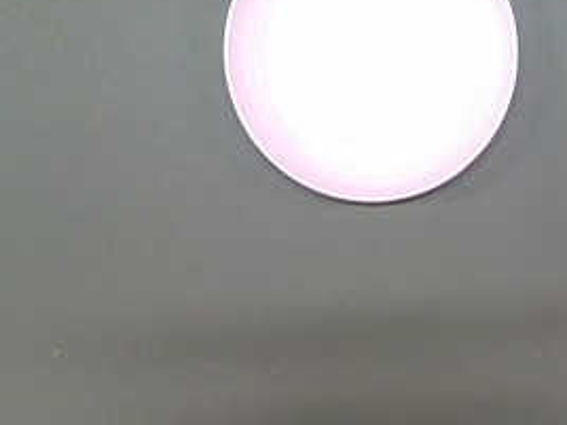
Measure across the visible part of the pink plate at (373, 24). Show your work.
Real size: about 19.5 cm
Edge pixels: (225, 52), (515, 52)
Apparent size = 515 - 225 = 290 px
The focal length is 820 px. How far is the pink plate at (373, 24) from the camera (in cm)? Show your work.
Distance from the camera = focal length * real size / apparent size = 820 * 19.5 / 290 = 55.1 cm
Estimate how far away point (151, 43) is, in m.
0.568
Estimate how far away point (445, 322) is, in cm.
60.1
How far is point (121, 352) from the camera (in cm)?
60.3
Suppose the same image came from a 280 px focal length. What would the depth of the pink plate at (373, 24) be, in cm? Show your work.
Distance from the camera = focal length * real size / apparent size = 280 * 19.5 / 290 = 18.8 cm
